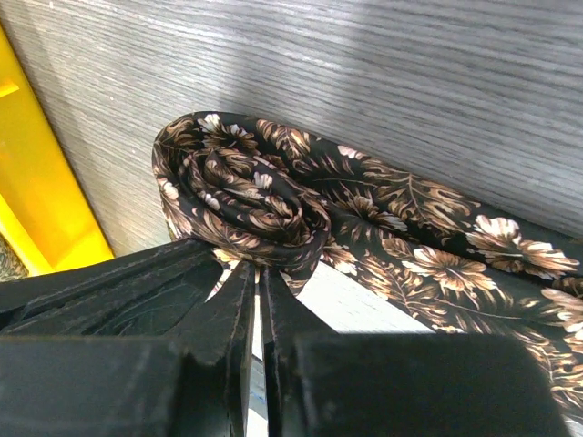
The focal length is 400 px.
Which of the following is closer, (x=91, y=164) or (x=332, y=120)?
(x=332, y=120)

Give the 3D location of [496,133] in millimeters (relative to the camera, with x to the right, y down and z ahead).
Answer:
(49, -20, 97)

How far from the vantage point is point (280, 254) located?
128 millimetres

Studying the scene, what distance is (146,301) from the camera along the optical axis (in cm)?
11.8

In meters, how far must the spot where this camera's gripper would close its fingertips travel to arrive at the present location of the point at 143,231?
0.146

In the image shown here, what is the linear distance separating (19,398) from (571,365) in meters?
0.130

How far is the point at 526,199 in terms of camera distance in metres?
0.103

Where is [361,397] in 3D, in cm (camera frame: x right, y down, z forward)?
(0.6, 1.4, 3.2)

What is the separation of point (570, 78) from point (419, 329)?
0.340 feet

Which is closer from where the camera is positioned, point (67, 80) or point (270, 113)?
point (270, 113)

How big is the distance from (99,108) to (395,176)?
160 millimetres

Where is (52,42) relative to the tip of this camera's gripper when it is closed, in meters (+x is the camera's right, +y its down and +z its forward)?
(-0.104, -0.107, 0.036)

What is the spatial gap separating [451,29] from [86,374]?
95mm

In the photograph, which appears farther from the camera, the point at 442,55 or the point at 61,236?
the point at 61,236

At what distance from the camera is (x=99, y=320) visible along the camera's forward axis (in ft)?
0.344

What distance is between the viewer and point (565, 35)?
0.260ft

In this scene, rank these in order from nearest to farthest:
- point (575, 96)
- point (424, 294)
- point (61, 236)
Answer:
point (575, 96), point (424, 294), point (61, 236)

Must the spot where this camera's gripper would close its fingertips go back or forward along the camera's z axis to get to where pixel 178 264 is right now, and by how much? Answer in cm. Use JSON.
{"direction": "back", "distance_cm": 1.8}

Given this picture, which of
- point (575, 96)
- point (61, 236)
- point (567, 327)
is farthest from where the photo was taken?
point (61, 236)

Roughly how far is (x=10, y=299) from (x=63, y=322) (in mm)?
17

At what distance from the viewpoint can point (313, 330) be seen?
0.084 m

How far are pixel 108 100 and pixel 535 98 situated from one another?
0.580 feet

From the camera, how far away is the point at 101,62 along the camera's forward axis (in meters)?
0.172

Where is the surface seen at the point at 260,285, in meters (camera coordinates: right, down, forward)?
(-0.010, 0.022, 0.130)

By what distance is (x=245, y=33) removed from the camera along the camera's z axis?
4.73 inches

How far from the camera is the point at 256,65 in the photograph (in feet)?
0.410

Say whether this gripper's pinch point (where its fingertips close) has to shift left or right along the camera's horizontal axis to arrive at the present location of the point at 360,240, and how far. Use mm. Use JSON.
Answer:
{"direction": "right", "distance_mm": 36}
